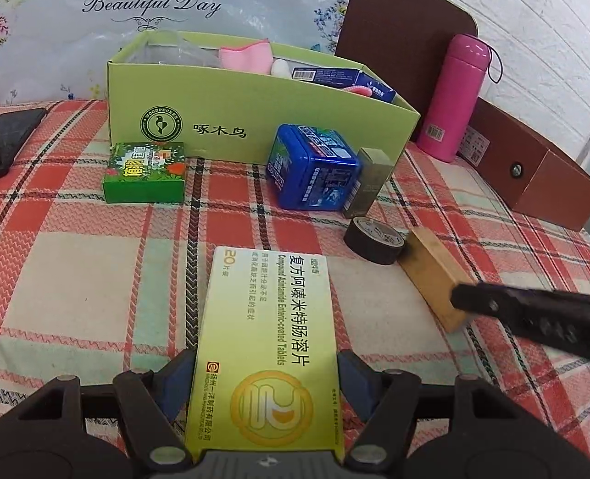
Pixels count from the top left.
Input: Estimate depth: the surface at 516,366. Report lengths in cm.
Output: 22.1 cm.
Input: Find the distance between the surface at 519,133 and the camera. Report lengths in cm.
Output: 40.4 cm.
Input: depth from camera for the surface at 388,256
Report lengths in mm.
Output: 256 mm.
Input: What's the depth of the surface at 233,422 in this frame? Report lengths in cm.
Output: 11.9 cm.
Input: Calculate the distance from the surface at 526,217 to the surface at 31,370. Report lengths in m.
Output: 0.589 m.
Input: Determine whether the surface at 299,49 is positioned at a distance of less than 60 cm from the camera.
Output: Yes.
